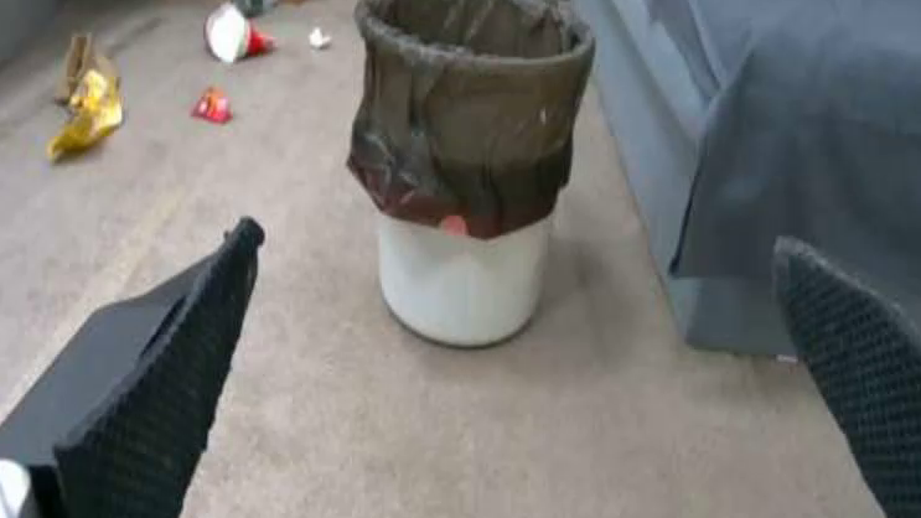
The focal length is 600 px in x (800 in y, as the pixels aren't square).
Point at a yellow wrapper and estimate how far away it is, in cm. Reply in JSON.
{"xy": [97, 112], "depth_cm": 97.8}
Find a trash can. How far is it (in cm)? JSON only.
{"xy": [477, 71], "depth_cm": 52.4}
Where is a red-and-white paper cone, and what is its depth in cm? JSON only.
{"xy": [233, 40], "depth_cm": 126.8}
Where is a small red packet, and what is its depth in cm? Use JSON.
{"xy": [212, 108], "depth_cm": 106.4}
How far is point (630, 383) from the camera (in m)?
0.636
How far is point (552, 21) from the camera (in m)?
0.696
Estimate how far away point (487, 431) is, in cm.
56.7
